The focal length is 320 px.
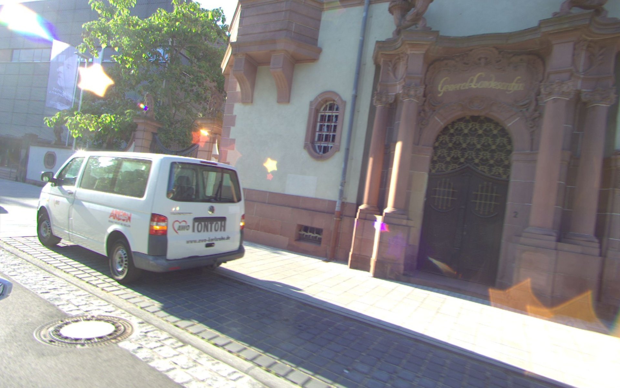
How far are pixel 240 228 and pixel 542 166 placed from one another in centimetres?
566

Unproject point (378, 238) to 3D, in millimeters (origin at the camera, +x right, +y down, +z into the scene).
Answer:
(1494, 751, 7044)

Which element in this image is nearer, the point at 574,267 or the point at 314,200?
the point at 574,267

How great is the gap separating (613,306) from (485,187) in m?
3.02

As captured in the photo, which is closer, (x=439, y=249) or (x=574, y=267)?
(x=574, y=267)

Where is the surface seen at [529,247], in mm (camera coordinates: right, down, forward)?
(3978, 779, 5817)

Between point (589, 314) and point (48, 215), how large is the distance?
1011 cm

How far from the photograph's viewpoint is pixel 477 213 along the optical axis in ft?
24.0

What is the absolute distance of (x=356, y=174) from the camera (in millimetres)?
8225

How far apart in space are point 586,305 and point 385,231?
367cm

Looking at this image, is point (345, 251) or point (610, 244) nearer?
point (610, 244)

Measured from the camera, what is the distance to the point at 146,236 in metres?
4.44

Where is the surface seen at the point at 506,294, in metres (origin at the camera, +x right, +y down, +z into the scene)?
(3.96, 1.78, 6.46)

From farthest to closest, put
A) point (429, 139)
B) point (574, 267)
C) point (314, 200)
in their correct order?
point (314, 200), point (429, 139), point (574, 267)

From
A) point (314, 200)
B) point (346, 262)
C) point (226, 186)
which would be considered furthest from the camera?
point (314, 200)

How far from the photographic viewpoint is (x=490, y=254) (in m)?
7.12

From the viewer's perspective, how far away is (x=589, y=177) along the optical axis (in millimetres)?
5878

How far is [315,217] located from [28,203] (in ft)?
37.1

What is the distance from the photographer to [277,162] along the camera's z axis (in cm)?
925

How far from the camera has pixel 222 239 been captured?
523 centimetres

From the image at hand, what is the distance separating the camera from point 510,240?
21.8 ft

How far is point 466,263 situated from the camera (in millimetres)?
7308

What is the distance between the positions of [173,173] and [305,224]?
4565 mm
